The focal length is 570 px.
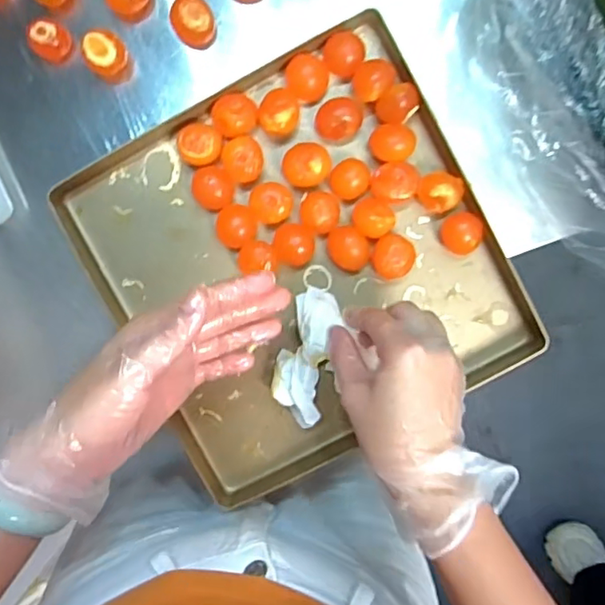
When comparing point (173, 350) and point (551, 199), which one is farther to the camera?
point (551, 199)

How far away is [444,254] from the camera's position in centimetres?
44.8

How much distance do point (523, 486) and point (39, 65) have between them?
4.464 feet

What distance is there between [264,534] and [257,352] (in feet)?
0.440

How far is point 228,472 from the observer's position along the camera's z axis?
0.464 meters

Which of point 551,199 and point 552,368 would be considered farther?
point 552,368

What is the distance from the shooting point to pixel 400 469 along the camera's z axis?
0.328 m

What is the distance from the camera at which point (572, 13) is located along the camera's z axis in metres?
0.346

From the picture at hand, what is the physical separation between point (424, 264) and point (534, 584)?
228 mm

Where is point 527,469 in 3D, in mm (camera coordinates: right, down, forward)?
(536, 400, 1403)

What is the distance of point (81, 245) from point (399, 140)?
0.255m

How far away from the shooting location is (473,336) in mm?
454

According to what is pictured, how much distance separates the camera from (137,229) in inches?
17.70

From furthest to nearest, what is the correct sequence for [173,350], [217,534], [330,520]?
[330,520]
[217,534]
[173,350]

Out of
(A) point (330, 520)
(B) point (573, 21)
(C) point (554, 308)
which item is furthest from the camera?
(C) point (554, 308)

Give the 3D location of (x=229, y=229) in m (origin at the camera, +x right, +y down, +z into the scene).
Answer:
(-0.056, -0.055, 0.434)

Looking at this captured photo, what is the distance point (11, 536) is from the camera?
29.4 centimetres

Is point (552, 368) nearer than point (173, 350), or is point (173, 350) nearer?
point (173, 350)

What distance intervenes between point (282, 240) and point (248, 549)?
0.221 metres

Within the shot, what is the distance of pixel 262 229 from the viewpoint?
44.7 centimetres

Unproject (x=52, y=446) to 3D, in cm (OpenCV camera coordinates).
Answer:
(-11.9, 6.8, 26.9)

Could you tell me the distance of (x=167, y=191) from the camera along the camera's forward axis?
0.444 meters

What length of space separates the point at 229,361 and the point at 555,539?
1.299m
